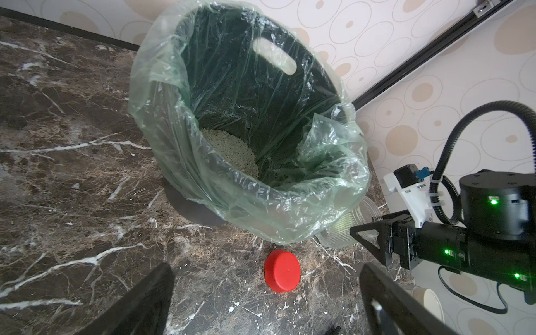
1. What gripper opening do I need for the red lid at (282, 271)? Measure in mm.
73 mm or so.
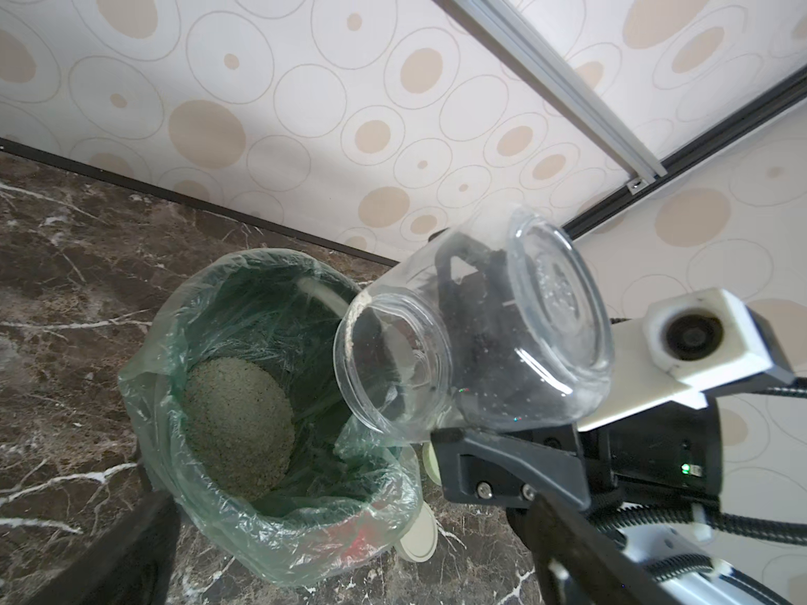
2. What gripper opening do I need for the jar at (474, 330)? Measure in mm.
73 mm or so.
